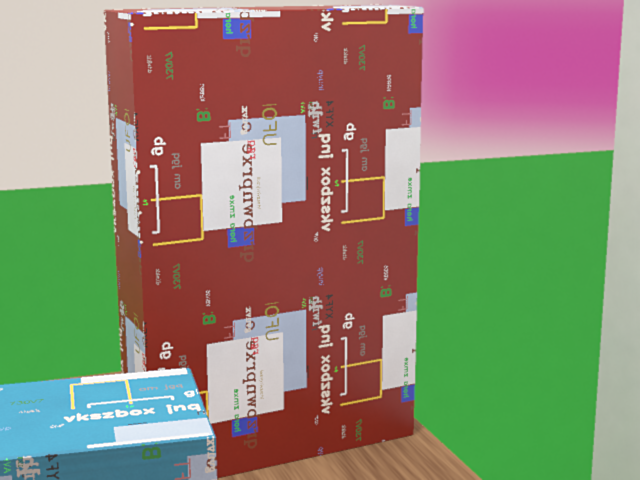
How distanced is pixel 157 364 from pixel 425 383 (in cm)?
201.5

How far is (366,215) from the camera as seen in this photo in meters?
0.662

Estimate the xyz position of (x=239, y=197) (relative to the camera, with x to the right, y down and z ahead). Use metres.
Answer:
(-0.047, -0.025, 0.620)

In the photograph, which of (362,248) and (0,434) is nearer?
(0,434)

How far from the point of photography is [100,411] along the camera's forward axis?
371 mm

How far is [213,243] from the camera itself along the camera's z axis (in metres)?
0.619

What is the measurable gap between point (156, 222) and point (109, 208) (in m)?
3.952

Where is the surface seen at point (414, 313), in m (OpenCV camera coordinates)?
(0.062, 0.048, 0.695)

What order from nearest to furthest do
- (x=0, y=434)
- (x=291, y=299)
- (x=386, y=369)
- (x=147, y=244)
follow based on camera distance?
(x=0, y=434) < (x=147, y=244) < (x=291, y=299) < (x=386, y=369)

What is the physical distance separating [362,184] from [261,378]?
13.4 cm

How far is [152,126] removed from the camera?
58.7 centimetres

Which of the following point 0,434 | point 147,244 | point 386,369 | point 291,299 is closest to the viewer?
point 0,434

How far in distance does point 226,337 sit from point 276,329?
0.033m

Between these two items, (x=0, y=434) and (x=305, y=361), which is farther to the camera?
(x=305, y=361)

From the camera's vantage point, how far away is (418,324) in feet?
9.887

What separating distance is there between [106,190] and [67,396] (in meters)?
4.544

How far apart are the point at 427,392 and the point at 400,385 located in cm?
185.9

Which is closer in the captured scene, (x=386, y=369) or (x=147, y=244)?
(x=147, y=244)

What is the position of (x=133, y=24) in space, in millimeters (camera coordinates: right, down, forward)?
(-100, -115, 570)

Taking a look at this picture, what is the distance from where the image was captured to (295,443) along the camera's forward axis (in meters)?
0.676

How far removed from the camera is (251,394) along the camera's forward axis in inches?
25.72

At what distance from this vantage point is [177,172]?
60.0 cm

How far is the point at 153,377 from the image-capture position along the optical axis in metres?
0.401
